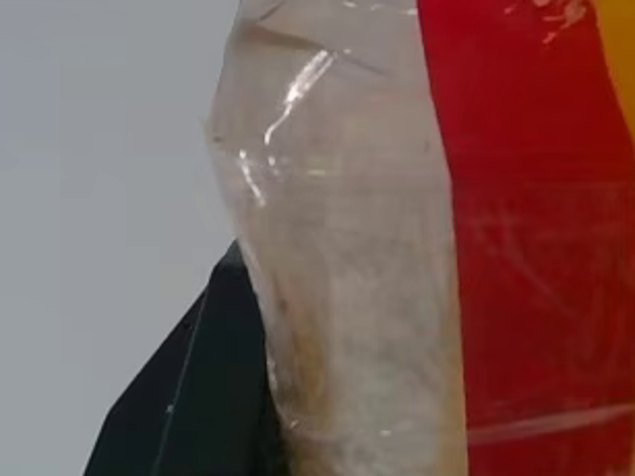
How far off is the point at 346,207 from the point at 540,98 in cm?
1.6

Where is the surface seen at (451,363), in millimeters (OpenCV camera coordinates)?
(10, 9, 61)

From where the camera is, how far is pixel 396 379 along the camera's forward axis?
0.063 meters

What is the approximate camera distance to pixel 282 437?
71 mm

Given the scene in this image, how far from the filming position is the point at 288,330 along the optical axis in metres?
0.065

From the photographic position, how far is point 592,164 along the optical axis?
0.178 feet

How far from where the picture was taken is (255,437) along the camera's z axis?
0.065m

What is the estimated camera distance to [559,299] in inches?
2.25

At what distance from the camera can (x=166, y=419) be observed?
0.066 metres

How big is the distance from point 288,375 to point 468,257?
1.9 centimetres

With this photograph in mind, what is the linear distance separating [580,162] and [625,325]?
0.042 ft

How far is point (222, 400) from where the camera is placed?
6.7cm

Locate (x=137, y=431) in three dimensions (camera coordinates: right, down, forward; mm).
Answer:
(-14, 15, 66)

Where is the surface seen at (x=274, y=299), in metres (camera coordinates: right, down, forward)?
(-0.003, 0.005, 0.065)

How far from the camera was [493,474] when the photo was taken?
6.5cm

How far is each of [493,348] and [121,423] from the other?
3.0 centimetres
